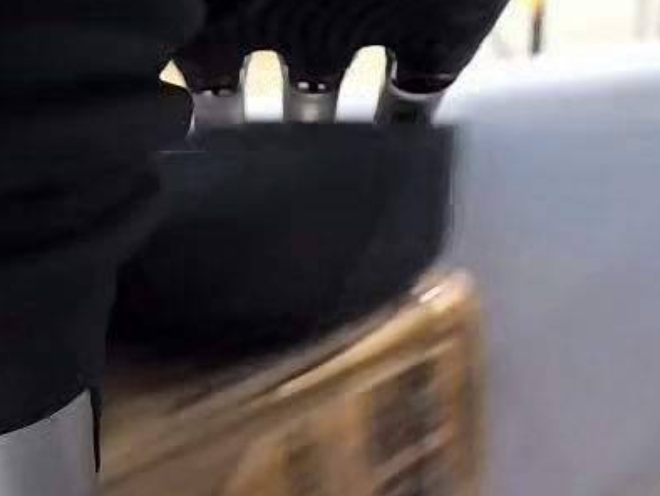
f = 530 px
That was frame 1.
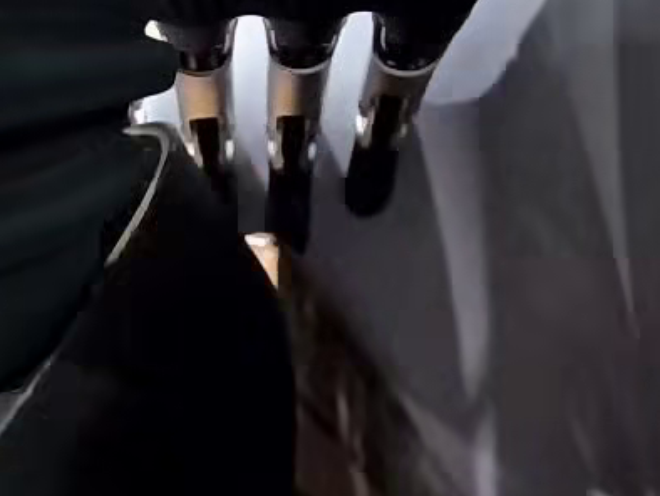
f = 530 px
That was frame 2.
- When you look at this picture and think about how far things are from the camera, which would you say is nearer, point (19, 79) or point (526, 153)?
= point (19, 79)
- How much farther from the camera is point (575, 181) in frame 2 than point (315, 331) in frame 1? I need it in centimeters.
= 3.2
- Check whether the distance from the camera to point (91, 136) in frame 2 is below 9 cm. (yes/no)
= Yes
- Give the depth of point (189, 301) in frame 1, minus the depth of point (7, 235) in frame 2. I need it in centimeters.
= 6.7
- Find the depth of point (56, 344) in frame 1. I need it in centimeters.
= 6.3
